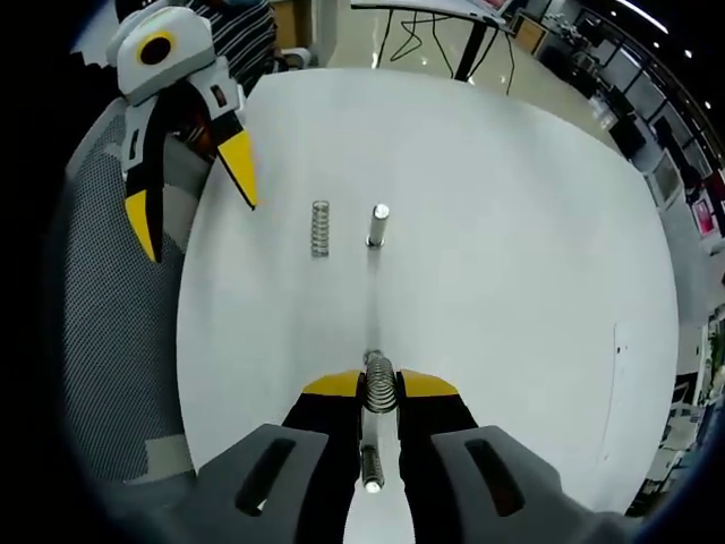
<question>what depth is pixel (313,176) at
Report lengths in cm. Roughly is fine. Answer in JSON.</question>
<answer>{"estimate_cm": 24}</answer>
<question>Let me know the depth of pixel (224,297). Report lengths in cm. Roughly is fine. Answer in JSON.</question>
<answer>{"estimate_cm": 20}</answer>
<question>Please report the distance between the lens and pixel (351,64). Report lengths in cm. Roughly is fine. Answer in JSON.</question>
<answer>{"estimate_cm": 151}</answer>
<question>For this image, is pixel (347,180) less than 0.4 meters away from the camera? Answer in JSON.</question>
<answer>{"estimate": true}</answer>
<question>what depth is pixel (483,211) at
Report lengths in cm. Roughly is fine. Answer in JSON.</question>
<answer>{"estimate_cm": 24}</answer>
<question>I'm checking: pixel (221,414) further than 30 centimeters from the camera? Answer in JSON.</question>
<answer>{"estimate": false}</answer>
